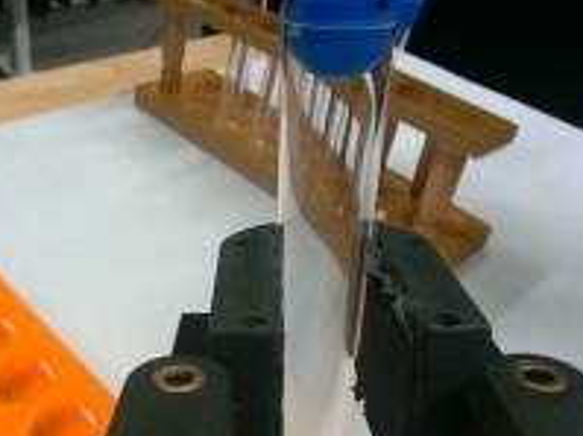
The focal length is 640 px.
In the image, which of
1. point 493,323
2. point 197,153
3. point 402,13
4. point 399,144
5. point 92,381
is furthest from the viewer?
point 399,144

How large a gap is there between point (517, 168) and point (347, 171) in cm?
40.9

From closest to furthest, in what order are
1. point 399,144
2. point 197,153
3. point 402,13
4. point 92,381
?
point 402,13 < point 92,381 < point 197,153 < point 399,144

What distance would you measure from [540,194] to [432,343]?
384 millimetres

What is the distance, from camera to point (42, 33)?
6.986ft

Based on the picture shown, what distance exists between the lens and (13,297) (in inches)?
8.07

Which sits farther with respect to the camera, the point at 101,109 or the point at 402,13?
the point at 101,109

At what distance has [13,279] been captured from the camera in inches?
11.02

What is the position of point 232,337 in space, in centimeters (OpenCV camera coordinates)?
(-0.7, 1.5, 7.7)

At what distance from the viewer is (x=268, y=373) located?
7.9 centimetres

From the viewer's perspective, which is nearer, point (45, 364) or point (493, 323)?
point (45, 364)

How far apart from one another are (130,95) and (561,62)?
71.7 cm

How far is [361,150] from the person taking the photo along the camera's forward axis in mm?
76

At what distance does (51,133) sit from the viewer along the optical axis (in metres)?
0.39

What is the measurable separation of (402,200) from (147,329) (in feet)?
0.56

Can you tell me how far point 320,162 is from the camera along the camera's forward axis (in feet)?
0.25

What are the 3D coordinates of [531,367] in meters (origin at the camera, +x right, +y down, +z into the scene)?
(0.028, 0.018, 0.075)

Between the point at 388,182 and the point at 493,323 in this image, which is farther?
the point at 388,182

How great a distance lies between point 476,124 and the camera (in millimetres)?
294

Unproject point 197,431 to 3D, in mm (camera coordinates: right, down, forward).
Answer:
(-10, 22, 63)

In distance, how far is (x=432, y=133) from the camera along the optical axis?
0.29 m

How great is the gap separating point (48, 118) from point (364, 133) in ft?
1.23

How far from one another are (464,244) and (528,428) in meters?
0.29
